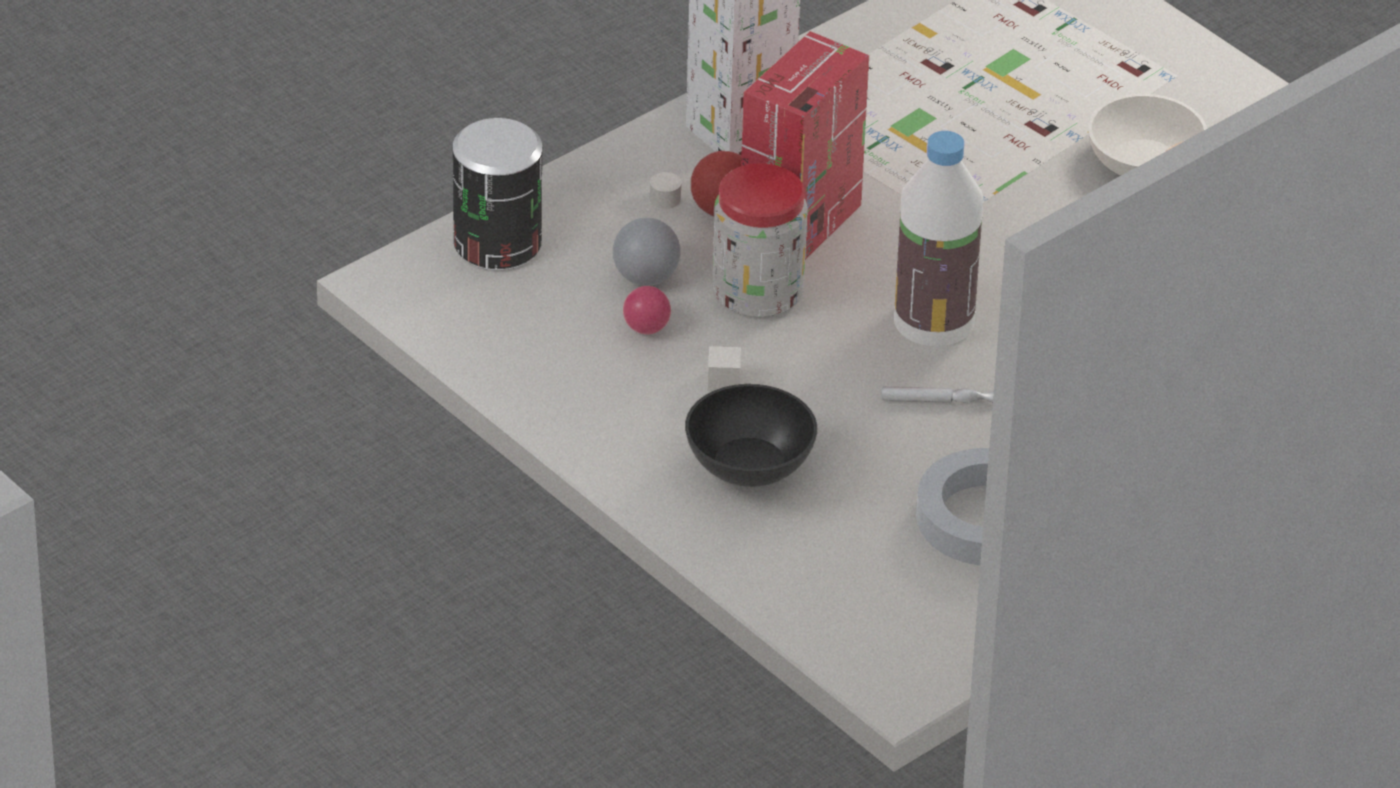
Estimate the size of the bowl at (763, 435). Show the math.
Actual size: about 10.4 cm
Opposite edges: (686, 435), (816, 435)
Apparent size = 816 - 686 = 130 px
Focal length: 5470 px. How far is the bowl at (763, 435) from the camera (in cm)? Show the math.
Distance = focal length * actual size / apparent size = 5470 * 10.4 / 130 = 437.6 cm
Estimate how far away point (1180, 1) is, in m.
5.90
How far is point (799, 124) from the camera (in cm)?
448.3
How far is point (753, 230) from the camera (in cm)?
446.8
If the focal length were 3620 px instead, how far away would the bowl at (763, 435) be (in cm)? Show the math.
Distance = focal length * actual size / apparent size = 3620 * 10.4 / 130 = 289.6 cm
